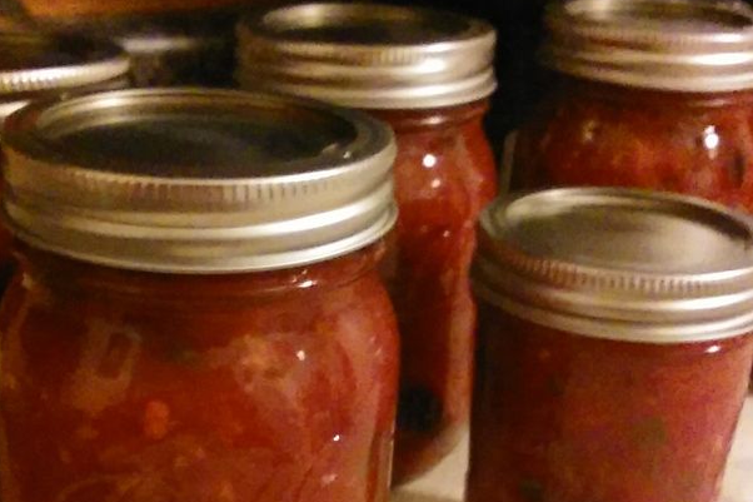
[request] What does the silver metal jar lid @ (198, 178) measure lengthwise?
[reply] Around 71 millimeters, longest side.
[request] How far is the canned salsa jar @ (193, 425) from where the picture was taken?
[reply] About 338 millimeters from the camera.
[request] Let me check the distance from the canned salsa jar @ (193, 425) to the silver metal jar lid @ (198, 178).
[reply] It's about 47 millimeters.
